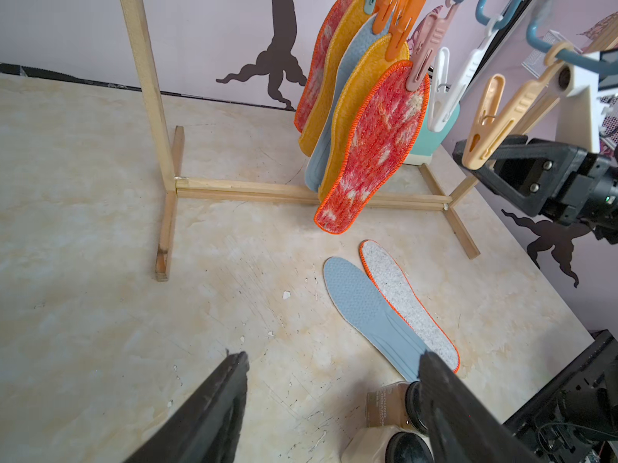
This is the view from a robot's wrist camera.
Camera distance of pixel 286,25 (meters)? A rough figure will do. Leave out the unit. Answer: 0.55
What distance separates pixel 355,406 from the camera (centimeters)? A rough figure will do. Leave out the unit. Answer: 34
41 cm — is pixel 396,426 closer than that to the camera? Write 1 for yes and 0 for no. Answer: 1
